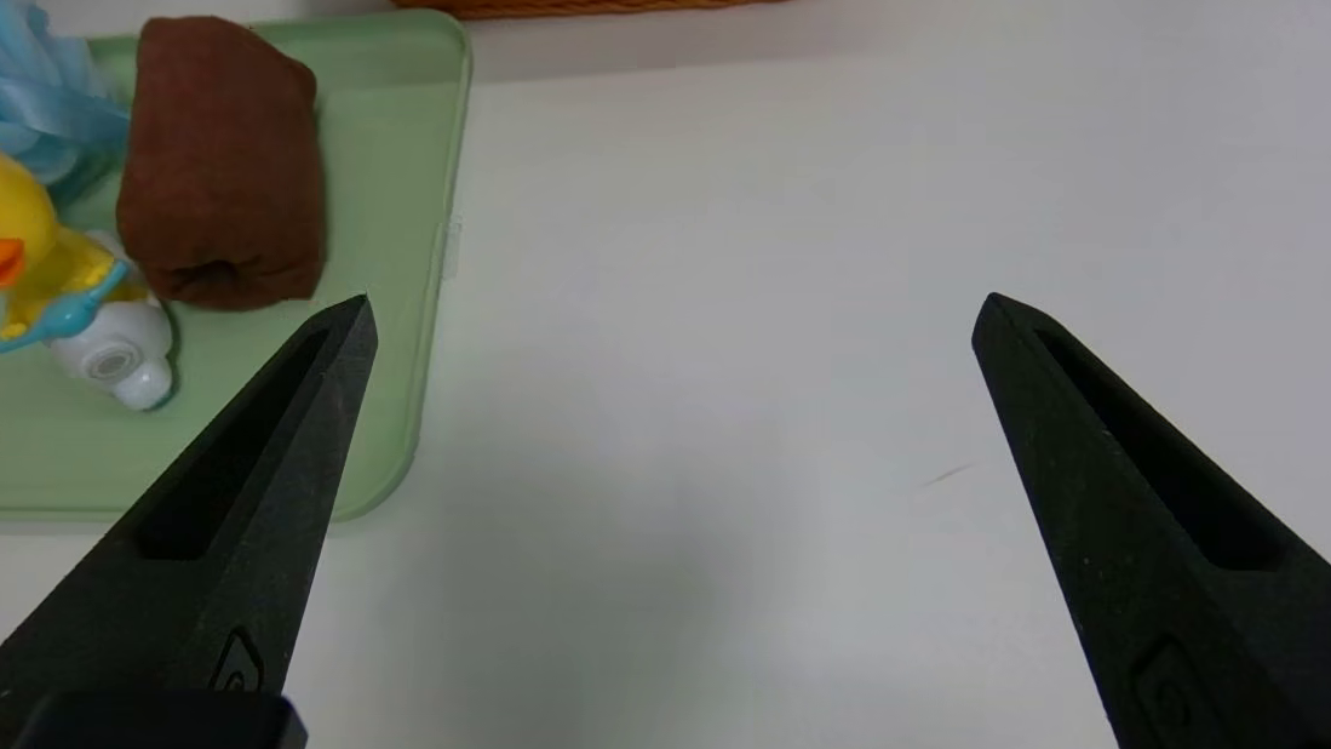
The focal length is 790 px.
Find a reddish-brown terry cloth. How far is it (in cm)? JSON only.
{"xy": [224, 165], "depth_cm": 30.8}
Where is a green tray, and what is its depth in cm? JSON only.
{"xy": [24, 447], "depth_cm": 33.2}
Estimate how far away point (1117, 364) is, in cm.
29.1
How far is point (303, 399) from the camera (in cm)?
9.4
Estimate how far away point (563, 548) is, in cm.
28.6
